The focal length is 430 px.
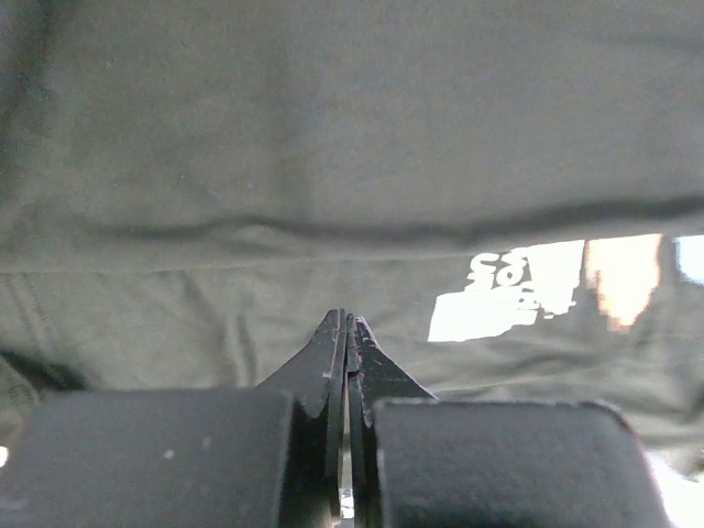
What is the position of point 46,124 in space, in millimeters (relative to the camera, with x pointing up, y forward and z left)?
(50, 147, 107)

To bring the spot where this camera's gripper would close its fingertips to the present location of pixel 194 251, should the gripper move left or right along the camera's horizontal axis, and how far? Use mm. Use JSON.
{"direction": "left", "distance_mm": 66}

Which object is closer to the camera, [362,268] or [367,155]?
[367,155]

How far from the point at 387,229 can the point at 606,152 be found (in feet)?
0.369

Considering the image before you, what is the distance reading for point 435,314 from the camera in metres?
0.233

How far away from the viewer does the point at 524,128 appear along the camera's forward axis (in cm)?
18.8

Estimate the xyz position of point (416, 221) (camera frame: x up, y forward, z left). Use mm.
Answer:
(22, 200, -29)

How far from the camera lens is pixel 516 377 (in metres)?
0.277

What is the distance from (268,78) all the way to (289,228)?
0.061 meters

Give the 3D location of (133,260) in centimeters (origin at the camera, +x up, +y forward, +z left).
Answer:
(0.3, 17.9, 9.2)

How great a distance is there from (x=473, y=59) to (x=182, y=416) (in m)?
0.176

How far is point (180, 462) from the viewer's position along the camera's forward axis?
1.29 inches

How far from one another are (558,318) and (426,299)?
0.092 meters

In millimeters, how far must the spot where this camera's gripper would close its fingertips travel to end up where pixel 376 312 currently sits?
76

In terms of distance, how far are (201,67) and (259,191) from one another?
0.050m

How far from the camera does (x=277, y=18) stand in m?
0.147

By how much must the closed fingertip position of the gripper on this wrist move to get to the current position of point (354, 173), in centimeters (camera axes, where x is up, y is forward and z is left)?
(5.9, 3.2, -0.2)

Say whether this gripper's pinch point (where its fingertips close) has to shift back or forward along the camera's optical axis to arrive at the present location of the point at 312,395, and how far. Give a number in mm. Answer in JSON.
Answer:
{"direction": "back", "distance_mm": 70}

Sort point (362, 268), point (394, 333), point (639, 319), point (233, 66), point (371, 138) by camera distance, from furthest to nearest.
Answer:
1. point (639, 319)
2. point (394, 333)
3. point (362, 268)
4. point (371, 138)
5. point (233, 66)

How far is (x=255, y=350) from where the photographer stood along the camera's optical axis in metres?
0.218

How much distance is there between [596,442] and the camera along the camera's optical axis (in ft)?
0.103

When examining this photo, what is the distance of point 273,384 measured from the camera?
0.085 meters

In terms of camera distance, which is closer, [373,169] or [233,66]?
[233,66]

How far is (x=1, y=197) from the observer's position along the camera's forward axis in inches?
6.13

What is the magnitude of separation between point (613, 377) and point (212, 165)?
11.91 inches

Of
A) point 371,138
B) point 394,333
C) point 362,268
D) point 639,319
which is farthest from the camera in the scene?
point 639,319

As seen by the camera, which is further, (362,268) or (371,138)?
(362,268)
